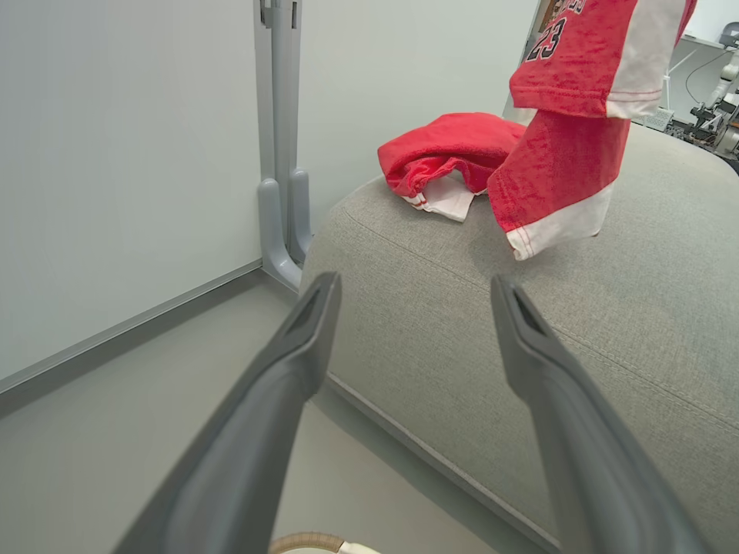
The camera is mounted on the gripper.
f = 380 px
the seat at <626, 362> camera distance: 290 mm
the spot at <138, 26> distance from viewpoint: 413 mm
camera range to the spot at <305, 375>: 82 mm
the spot at <93, 418> depth beyond the spot at <544, 375>: 460 mm
the grey post at <284, 155> distance from viewpoint: 662 mm
proximity winner the spot at <135, 454> vs the spot at <138, 298>: the spot at <135, 454>
the spot at <722, 221> camera depth: 458 mm
est. distance the grey post at <284, 155> to the seat at <626, 362>: 589 mm
